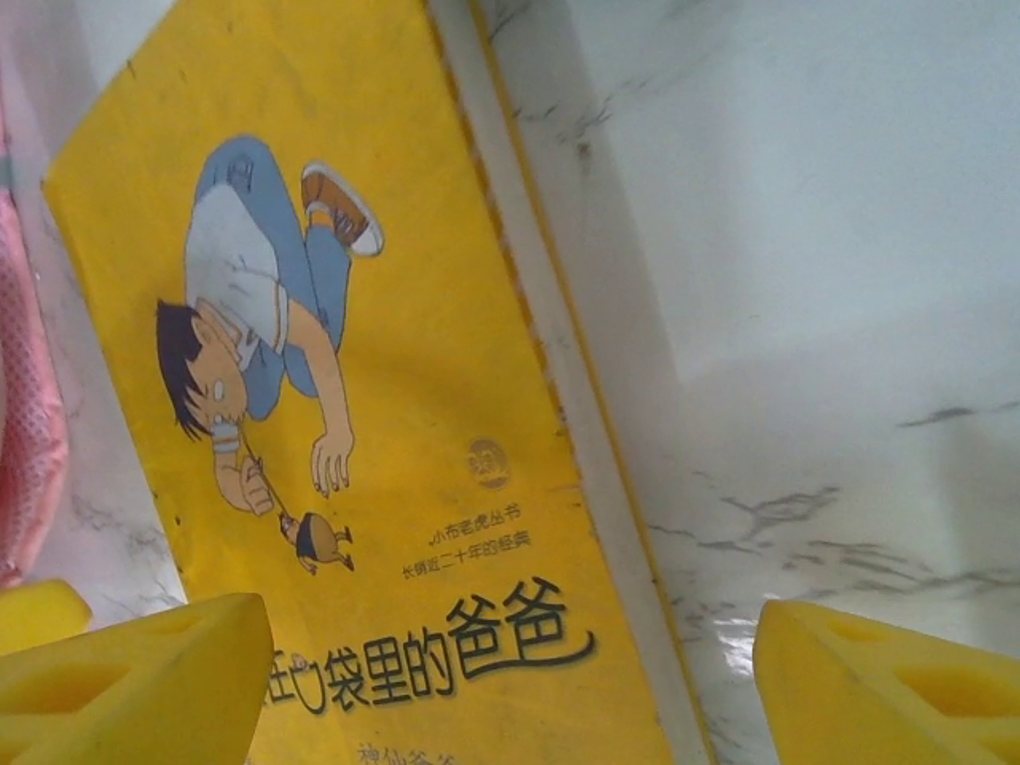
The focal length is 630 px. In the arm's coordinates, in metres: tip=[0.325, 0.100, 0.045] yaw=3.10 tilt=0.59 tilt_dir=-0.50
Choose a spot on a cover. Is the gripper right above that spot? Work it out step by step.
Cover: pixel (367, 447)
Spot straight below the gripper: (568, 579)
Gap right in the picture: about -0.046 m
Gap up in the picture: about 0.018 m
Picture right, in the arm's axes = (cos(yaw), sin(yaw)) = (cos(3.10), sin(3.10)) = (-0.999, 0.042)
Picture up, in the arm's axes = (-sin(yaw), cos(yaw)) = (-0.042, -0.999)
Move = gap right * picture right + gap up * picture up = -0.046 * (-0.999, 0.042) + 0.018 * (-0.042, -0.999) = (0.045, -0.020) m
New position = tip + move = (0.325, 0.100) + (0.045, -0.020) = (0.370, 0.080) m
Length of the move = sqrt(0.045^2 + (-0.020)^2) = 0.049 m
Lined up (within 0.02 m)? 0.049 >= 0.02, so no
